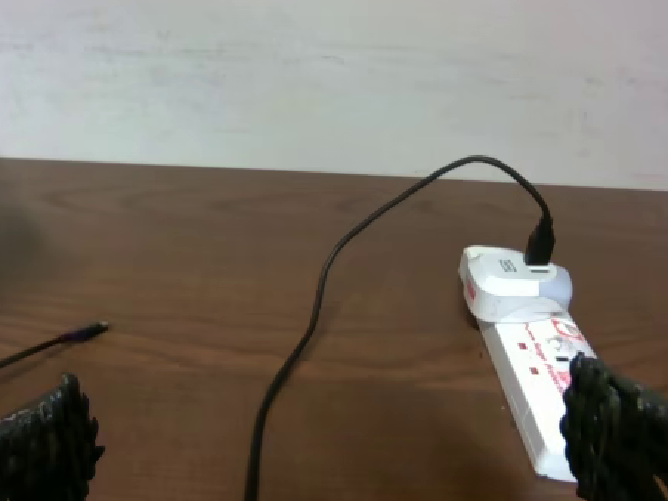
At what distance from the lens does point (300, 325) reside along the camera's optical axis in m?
0.37

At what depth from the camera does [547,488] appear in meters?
0.26

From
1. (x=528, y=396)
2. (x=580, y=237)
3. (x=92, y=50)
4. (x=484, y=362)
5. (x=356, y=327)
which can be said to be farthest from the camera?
(x=92, y=50)

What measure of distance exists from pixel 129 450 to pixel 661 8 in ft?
2.12

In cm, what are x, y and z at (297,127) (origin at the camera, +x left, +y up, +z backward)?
(4.5, 15.2, -59.1)

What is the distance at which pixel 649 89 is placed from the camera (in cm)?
55.9

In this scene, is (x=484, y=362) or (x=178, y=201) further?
(x=178, y=201)

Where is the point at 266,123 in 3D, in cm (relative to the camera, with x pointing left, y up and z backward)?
(8.3, 15.7, -58.8)

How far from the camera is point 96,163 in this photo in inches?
24.31

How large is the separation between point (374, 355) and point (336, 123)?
33.6 cm

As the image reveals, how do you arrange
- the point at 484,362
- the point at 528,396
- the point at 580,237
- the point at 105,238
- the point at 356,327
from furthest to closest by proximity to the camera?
the point at 580,237 → the point at 105,238 → the point at 356,327 → the point at 484,362 → the point at 528,396

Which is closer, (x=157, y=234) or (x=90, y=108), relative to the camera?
(x=157, y=234)

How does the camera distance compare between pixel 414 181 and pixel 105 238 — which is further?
pixel 414 181

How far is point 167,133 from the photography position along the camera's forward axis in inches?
23.48

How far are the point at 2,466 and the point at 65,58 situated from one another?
60.9 centimetres

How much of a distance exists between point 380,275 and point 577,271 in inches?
7.30

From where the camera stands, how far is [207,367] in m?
0.33

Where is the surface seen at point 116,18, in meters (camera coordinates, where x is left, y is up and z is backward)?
(0.247, 0.263, -0.528)

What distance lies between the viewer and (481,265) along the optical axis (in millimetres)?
344

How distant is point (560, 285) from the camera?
33.1cm

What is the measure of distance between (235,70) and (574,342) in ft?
1.48

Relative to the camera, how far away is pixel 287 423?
11.43 inches

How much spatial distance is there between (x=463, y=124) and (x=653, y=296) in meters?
0.28
